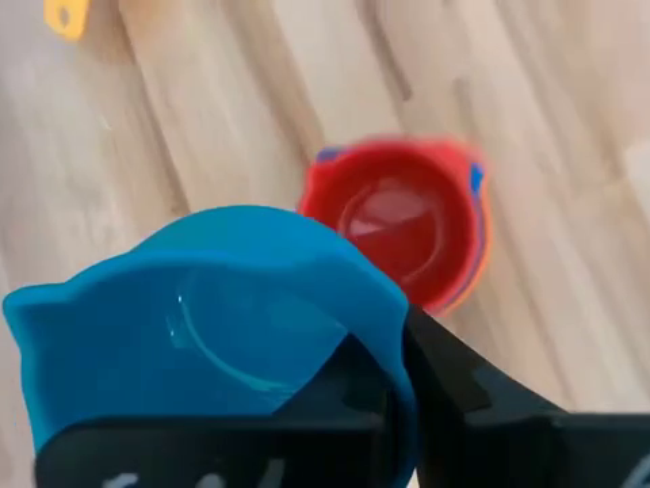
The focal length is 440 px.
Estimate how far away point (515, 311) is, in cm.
23.3
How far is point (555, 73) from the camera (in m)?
0.230
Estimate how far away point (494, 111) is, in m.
0.236
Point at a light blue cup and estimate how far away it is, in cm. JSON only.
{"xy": [192, 330], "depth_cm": 11.5}
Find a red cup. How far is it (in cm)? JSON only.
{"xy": [392, 191], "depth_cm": 22.3}
